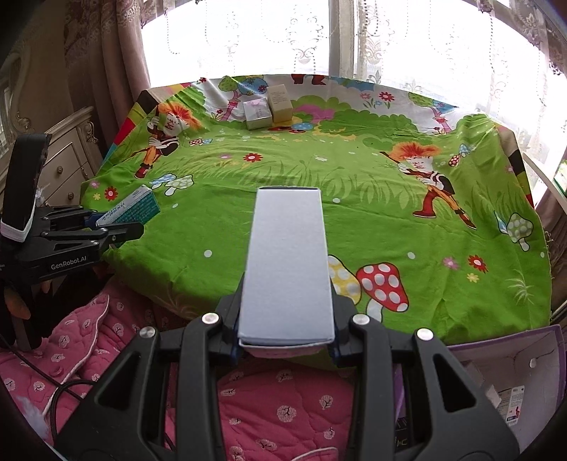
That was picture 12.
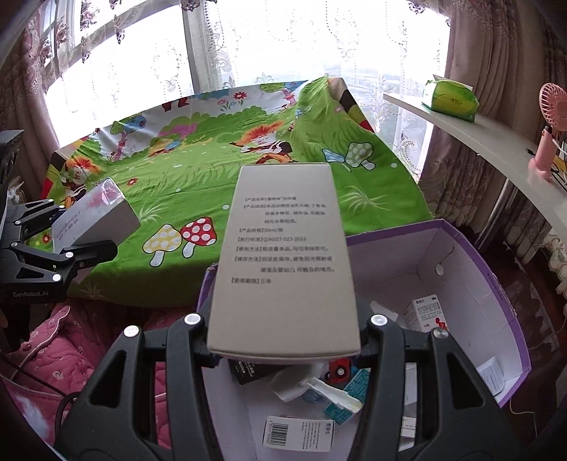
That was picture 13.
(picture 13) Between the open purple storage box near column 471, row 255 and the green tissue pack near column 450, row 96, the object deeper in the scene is the green tissue pack.
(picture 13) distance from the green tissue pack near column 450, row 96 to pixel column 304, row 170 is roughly 50.9 centimetres
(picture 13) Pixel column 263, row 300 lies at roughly 7.4 centimetres from the camera.
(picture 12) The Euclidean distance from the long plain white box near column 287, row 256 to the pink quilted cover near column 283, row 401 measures 17.3 centimetres.
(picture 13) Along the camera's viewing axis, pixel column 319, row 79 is 49.4 centimetres out.
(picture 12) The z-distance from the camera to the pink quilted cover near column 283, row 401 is 15.8 centimetres.
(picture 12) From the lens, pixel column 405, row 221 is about 25.9 centimetres away.
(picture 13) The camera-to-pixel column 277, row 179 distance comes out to 10.8 centimetres.
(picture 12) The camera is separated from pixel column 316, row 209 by 11.0 centimetres.
